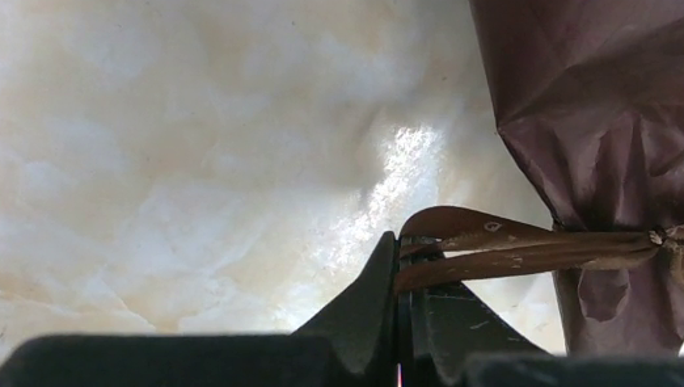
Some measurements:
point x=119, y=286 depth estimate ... 0.166 m
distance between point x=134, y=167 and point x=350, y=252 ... 0.065 m
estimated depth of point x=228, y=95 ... 0.146 m
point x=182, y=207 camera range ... 0.158 m
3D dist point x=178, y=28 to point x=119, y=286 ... 0.074 m
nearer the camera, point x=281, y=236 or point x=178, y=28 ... Point x=178, y=28
